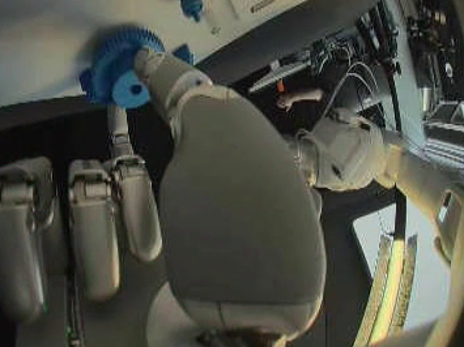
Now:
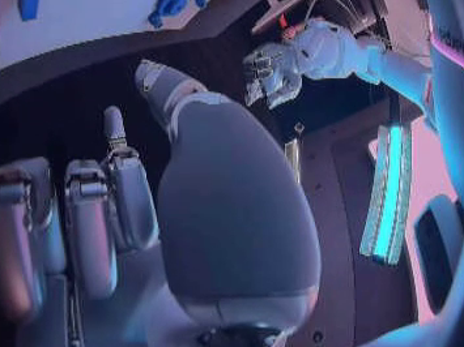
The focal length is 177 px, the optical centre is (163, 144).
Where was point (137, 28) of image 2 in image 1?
[66, 92]
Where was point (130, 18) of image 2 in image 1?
[37, 82]
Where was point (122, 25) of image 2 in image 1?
[26, 91]
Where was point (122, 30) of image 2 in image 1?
[32, 97]
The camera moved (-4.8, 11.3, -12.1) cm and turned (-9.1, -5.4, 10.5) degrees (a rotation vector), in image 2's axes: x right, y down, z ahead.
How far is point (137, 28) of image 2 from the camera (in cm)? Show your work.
Match in image 1: (66, 92)
Lens distortion: too large to triangulate
Depth: about 28.5 cm
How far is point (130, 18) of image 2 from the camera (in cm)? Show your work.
Match in image 1: (37, 82)
Lens distortion: too large to triangulate
Depth: about 24.4 cm
